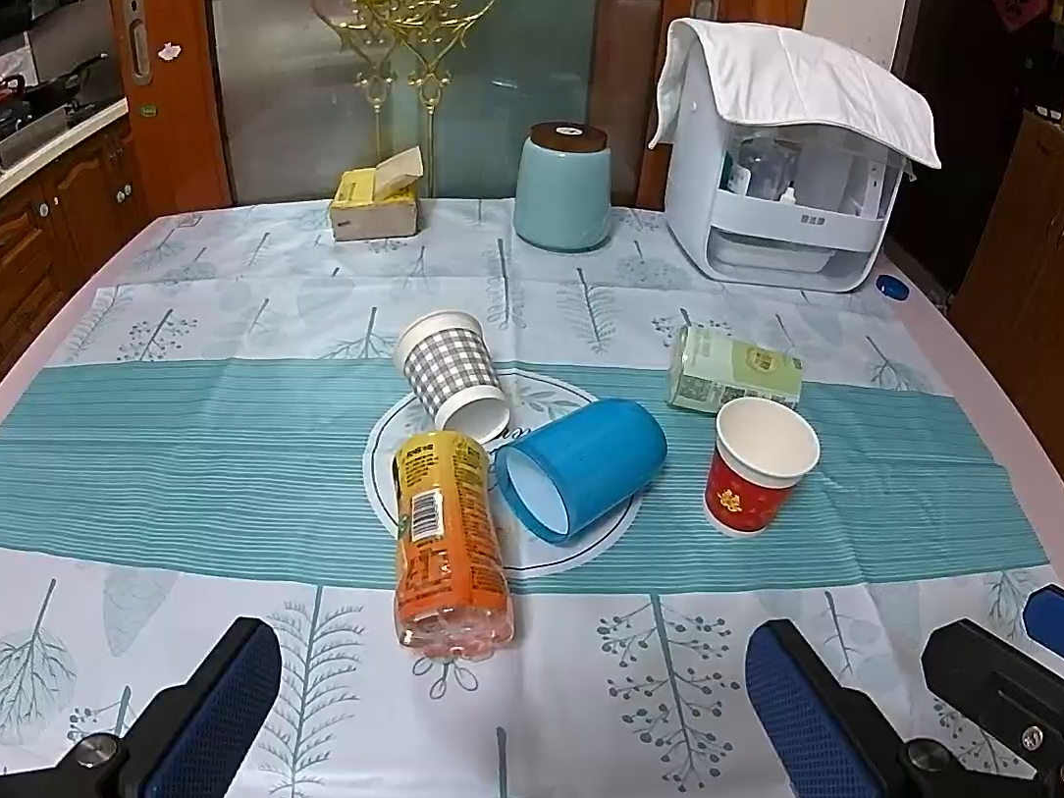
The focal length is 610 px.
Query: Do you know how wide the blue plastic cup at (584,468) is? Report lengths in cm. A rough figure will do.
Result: ~7 cm
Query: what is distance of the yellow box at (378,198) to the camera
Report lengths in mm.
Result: ~648 mm
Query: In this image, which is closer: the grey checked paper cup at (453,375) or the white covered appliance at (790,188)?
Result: the grey checked paper cup
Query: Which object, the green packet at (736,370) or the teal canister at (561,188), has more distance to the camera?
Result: the teal canister
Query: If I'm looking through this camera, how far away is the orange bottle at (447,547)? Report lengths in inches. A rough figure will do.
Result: ~12 in
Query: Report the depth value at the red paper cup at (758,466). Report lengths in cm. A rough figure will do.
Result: ~34 cm
